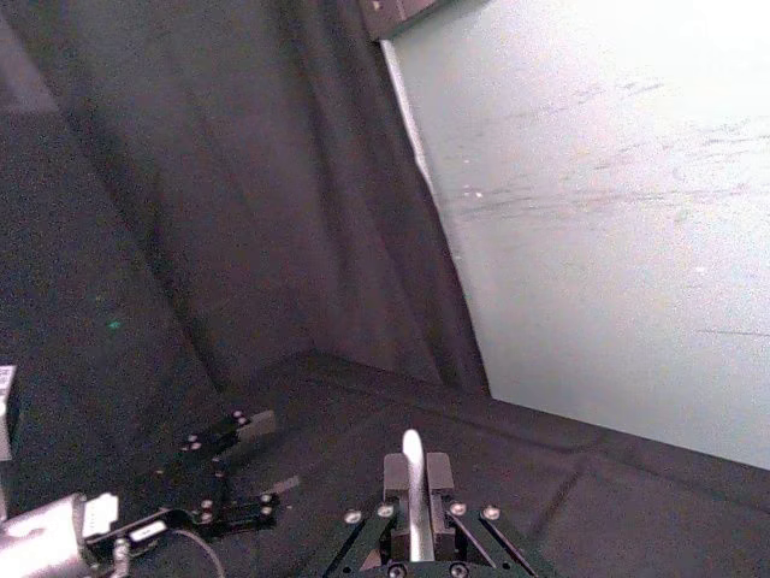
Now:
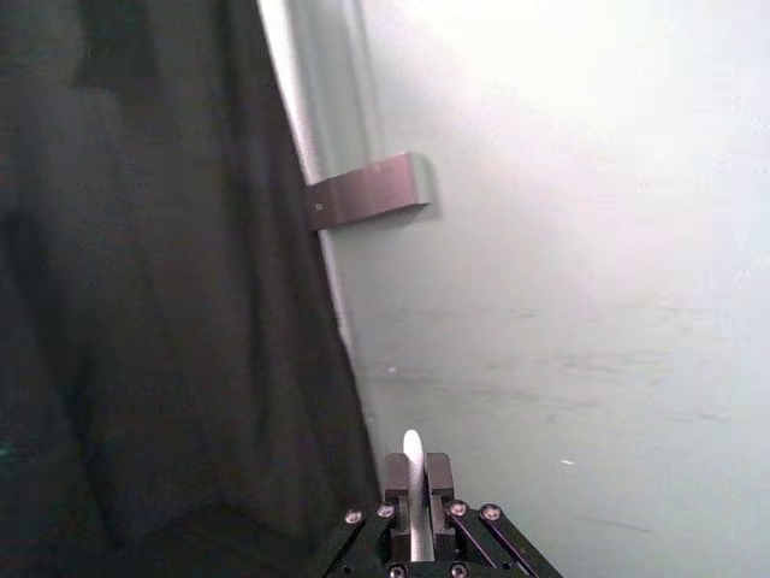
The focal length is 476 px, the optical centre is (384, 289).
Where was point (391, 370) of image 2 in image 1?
[476, 196]
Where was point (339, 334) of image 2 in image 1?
[416, 165]
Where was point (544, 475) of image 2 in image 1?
[668, 287]
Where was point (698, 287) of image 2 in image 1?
out of view
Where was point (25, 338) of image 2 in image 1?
[90, 187]
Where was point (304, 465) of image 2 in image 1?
[392, 309]
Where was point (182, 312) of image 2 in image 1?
[242, 152]
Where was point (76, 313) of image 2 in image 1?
[134, 159]
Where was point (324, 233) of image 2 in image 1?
[386, 43]
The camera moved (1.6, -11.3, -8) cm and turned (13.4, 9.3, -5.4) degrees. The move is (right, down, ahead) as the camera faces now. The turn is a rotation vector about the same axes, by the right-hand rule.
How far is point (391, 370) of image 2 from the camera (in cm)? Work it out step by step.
In image 1: (476, 196)
Lens distortion: small
Without the rotation = (476, 196) rotated by (-13.4, -9.3, 5.4) degrees = (399, 314)
Parallax in y = 314 - 370 = -56 px
Pixels from centre = 314 - 289 = 25 px
Depth = (focal length × move down - pixels from centre × move ahead) / parallax = (476 × (-11.3) - 25 × (-8)) / (-56) = (-5378.8 - (-200)) / (-56) = -5178.8 / (-56) = 92.5 cm
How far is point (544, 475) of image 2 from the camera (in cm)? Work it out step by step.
In image 1: (668, 287)
Lens distortion: small
Without the rotation = (668, 287) rotated by (-13.4, -9.3, 5.4) degrees = (573, 418)
Parallax in y = 418 - 475 = -57 px
Pixels from centre = 418 - 289 = 129 px
Depth = (focal length × move down - pixels from centre × move ahead) / parallax = (476 × (-11.3) - 129 × (-8)) / (-57) = (-5378.8 - (-1032)) / (-57) = -4346.8 / (-57) = 76.3 cm
